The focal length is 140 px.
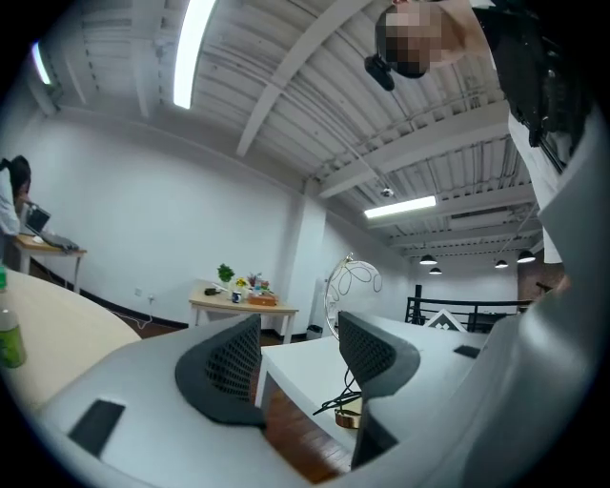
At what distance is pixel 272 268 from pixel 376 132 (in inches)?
101.68

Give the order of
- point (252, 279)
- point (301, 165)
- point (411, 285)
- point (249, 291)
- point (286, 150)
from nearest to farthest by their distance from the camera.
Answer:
point (249, 291)
point (252, 279)
point (286, 150)
point (301, 165)
point (411, 285)

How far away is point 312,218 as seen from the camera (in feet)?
8.794

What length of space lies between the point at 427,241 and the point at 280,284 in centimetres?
492.1

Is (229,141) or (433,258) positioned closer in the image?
(229,141)

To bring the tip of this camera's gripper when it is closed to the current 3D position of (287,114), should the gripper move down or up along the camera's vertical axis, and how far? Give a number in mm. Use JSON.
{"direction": "up", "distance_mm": 1737}

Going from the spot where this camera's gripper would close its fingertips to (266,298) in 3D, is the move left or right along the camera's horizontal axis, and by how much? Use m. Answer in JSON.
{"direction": "left", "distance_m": 0.358}

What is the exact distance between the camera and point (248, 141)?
171.6 centimetres

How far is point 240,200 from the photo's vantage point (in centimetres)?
211.1

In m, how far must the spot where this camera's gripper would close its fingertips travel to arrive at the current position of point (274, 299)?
1.393

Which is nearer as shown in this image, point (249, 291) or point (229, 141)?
point (249, 291)

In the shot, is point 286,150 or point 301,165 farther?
point 301,165

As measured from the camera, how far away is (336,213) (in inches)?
134.84

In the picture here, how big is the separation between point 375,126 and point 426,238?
14.473 ft

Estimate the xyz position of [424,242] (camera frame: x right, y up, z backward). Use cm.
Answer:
(416.7, -4.9, -406.2)

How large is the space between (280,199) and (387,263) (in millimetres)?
4849

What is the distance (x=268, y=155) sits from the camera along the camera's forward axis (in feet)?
7.721

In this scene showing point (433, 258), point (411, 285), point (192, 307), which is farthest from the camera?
point (411, 285)

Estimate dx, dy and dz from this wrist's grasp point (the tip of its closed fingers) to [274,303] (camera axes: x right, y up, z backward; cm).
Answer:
(-29.0, -56.9, -124.5)

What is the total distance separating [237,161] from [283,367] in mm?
2534

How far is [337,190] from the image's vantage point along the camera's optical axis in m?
2.476

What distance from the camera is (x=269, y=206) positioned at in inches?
94.77

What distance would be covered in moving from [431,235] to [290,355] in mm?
5613

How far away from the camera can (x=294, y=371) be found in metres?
0.402

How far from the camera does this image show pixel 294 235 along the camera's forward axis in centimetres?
259.6

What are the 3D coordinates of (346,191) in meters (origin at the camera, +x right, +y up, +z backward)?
(0.983, 1.120, -3.049)

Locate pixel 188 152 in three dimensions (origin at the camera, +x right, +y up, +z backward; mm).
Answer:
(-1700, 1332, -1610)
